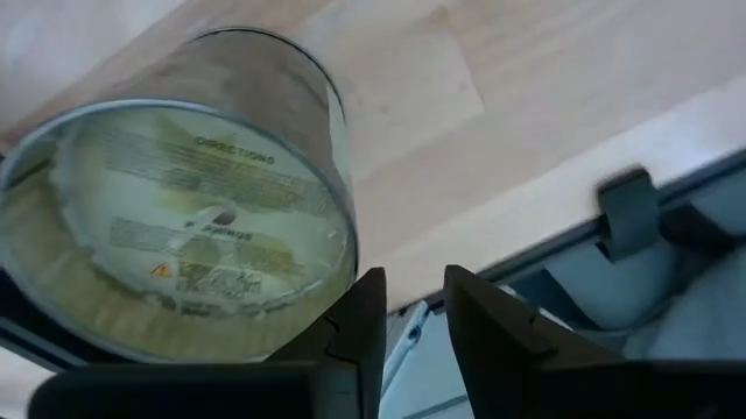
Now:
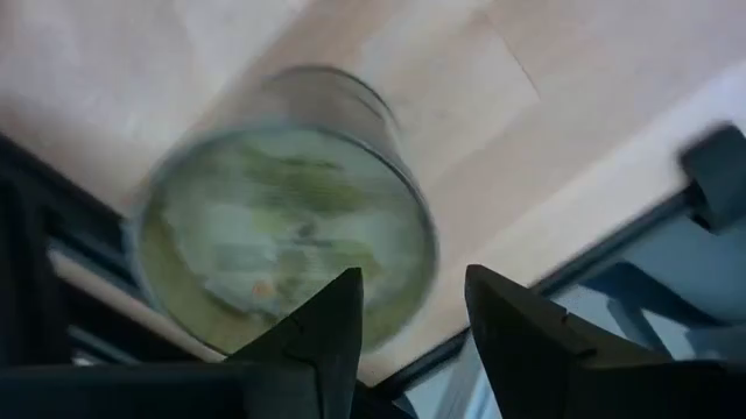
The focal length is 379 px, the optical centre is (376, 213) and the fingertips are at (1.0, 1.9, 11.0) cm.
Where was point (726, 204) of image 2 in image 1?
[626, 240]
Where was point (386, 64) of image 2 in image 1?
[336, 43]
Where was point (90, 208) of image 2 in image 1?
out of view
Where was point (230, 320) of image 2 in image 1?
[119, 299]
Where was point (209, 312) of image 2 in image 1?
[93, 288]
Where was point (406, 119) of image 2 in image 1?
[348, 104]
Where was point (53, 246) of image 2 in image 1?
out of view
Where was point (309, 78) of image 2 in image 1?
[257, 48]
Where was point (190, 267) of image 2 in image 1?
[75, 236]
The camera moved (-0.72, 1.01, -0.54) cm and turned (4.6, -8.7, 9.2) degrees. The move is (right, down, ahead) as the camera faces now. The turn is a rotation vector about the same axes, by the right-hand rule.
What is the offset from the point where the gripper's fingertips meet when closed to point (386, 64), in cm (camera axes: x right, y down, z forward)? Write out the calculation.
Match in image 1: (336, 43)
Lens distortion: small
With the camera's turn undone = (336, 43) rotated by (-4.6, 8.7, -9.2) degrees = (371, 83)
Disparity in y = 83 − 64 = 19 px
Pixels from centre = 83 − 213 = -130 px
Depth = (focal length × move down − pixels from centre × move ahead) / disparity = (379 × 1.01 − (-130) × (-0.54)) / 19 = (382.79 − 70.2) / 19 = 312.59 / 19 = 16.5 cm
Right of the camera = (x − centre x) × depth / focal length = (386 − 376) × 16.5 / 379 = 0.4 cm
Down from the camera = (y − centre y) × depth / focal length = (64 − 213) × 16.5 / 379 = -6.5 cm
From the fingertips = (right, down, depth) − fingertips = (0.4, -6.5, 16.5) − (1.0, 1.9, 11.0) = (-0.6, -8.4, 5.5) cm
Between the fingers? no
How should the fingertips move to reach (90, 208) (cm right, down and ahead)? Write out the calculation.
Match in image 1: out of view, so can't triangulate
Depth by eye ≈ 17.8 cm
Right of the camera ≈ -13.6 cm
Down from the camera ≈ -0.2 cm
From the fingertips = (right, down, depth) − fingertips = (-13.6, -0.2, 17.8) − (1.0, 1.9, 11.0) = (-14.6, -2.1, 6.8) cm
Between the fingers? no
